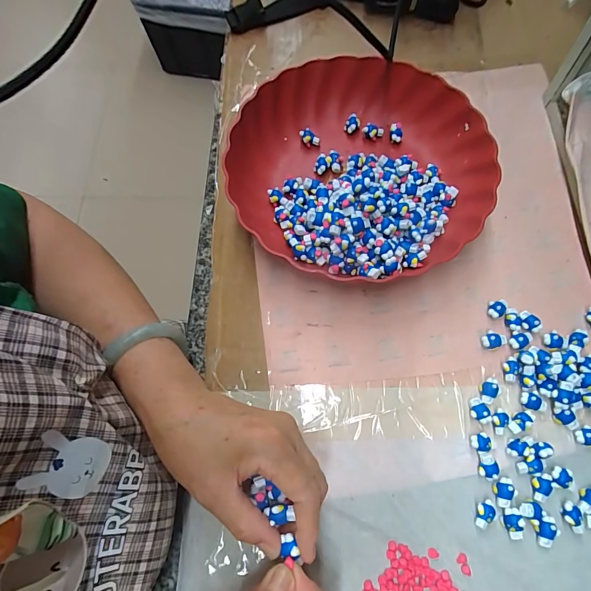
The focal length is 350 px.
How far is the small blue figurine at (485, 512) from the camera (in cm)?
27.0
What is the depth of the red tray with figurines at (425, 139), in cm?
34.6
